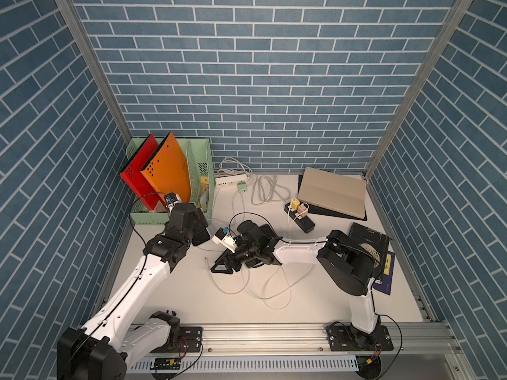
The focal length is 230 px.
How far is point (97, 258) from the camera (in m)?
0.870
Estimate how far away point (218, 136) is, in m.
1.099
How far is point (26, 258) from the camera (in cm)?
58.6
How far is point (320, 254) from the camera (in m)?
0.531
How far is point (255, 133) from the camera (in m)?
1.079
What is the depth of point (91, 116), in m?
0.841
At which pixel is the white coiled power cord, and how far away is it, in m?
(263, 187), 1.179 m
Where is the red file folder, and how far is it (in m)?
(131, 175), 0.843 m
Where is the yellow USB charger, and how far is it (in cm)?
(294, 203), 102.4 cm
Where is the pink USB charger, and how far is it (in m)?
(302, 210), 1.000 m
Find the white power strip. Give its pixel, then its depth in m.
(228, 181), 1.149 m
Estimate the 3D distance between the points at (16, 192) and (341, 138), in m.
1.163
